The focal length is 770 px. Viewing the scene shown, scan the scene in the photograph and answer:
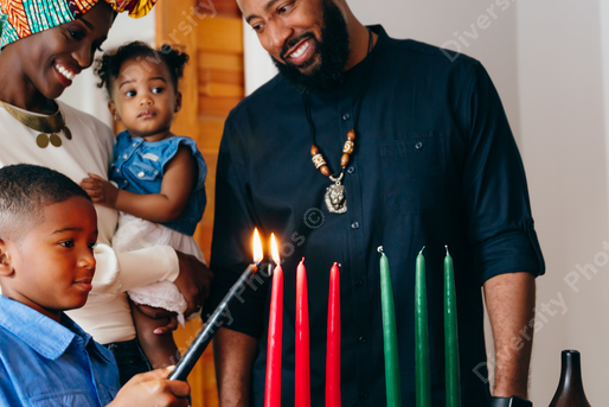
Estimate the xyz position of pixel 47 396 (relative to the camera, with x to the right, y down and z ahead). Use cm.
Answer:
(-31, 24, 92)

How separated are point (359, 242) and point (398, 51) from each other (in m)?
0.41

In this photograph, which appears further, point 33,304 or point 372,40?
point 372,40

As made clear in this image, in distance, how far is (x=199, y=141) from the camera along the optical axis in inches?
98.1

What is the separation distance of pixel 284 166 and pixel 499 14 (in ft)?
5.40

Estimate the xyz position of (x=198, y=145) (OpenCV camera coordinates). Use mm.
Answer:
(-348, -191, 2494)

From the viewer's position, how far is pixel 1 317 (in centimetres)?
96

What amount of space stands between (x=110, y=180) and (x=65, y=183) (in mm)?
553

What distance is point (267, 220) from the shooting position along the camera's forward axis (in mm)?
1515

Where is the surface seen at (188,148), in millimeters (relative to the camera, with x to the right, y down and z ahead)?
(-257, -121, 1687)

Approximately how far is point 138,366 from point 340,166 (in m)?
0.54

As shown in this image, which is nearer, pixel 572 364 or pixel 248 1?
pixel 572 364

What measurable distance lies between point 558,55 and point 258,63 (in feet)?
3.59

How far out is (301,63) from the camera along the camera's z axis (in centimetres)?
144

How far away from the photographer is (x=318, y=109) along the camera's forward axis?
1525 mm

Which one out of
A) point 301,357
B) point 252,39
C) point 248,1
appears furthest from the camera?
point 252,39

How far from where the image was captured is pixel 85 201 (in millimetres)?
1024

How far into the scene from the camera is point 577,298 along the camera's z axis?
2.79 metres

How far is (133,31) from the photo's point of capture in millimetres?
4451

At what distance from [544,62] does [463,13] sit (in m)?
0.36

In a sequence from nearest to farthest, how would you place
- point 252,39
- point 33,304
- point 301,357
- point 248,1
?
point 301,357
point 33,304
point 248,1
point 252,39

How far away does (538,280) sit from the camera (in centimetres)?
289

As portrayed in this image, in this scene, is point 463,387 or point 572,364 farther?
point 463,387
